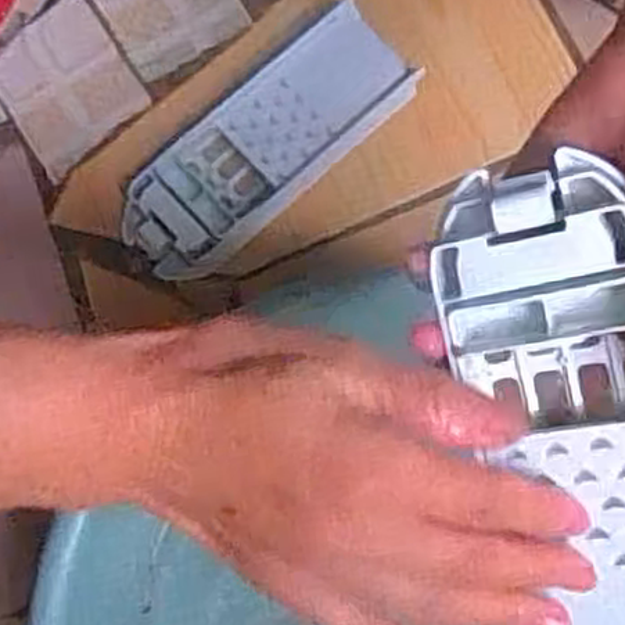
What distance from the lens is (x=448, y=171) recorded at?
1.966 ft

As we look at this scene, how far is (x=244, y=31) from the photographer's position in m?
0.62

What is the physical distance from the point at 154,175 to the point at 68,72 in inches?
3.73

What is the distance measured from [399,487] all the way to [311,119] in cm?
35.0

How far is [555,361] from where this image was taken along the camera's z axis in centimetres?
32.0

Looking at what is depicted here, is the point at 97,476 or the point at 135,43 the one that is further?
the point at 135,43

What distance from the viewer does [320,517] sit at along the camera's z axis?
0.27m

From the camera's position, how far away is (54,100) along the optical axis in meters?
0.61

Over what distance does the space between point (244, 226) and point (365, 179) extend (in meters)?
0.08

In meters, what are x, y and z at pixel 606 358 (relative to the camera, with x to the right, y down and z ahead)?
(0.093, 0.015, 0.312)

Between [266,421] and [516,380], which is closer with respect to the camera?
[266,421]

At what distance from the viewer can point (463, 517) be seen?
0.928ft

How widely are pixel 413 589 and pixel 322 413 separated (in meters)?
0.06

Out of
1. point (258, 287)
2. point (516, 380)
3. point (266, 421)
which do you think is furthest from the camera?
point (258, 287)

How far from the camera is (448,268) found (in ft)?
1.01

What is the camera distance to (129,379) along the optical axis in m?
0.28

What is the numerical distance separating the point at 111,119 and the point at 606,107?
37.2 cm

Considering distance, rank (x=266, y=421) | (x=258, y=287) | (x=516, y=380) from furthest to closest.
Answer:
(x=258, y=287), (x=516, y=380), (x=266, y=421)

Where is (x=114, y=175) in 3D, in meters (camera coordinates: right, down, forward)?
(-0.118, -0.081, 0.598)

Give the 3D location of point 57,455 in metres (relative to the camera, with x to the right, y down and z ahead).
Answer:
(-0.073, 0.041, 0.283)

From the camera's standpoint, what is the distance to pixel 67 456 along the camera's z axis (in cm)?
28.3

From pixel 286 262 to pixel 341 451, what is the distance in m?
0.32
